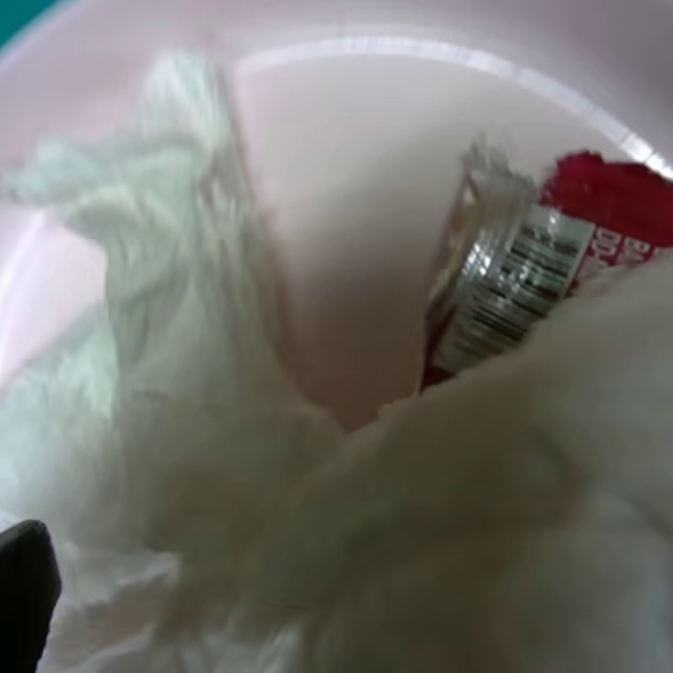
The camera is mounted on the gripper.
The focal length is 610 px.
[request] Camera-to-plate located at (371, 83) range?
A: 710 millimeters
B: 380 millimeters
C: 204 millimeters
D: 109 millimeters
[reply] D: 109 millimeters
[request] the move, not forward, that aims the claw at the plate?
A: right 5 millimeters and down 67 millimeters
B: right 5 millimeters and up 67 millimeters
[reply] B: right 5 millimeters and up 67 millimeters
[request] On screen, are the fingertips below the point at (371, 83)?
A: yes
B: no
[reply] A: yes
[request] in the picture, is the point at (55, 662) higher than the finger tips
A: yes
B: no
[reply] B: no
